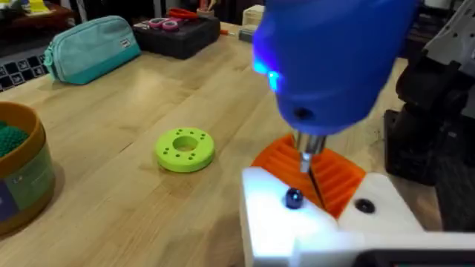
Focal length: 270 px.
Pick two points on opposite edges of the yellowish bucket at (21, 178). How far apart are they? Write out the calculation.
Real size ≈ 13.5 cm
Edges: (27, 107), (27, 223)
Apparent size = 223 − 107 = 116 px
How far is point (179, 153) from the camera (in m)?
0.394
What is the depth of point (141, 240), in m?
0.304
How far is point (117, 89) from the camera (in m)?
0.571
